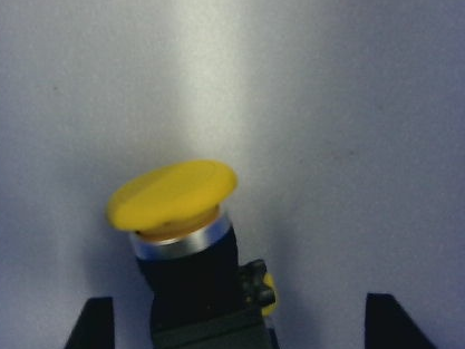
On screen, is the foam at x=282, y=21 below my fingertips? No.
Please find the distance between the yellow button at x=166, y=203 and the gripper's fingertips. About 47mm straight-line.
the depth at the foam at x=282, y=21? Maybe 164mm.
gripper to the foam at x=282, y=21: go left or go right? From what I can see, right.
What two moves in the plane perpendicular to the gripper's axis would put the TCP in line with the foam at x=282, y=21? It's 14mm right and 91mm up in the gripper's frame.
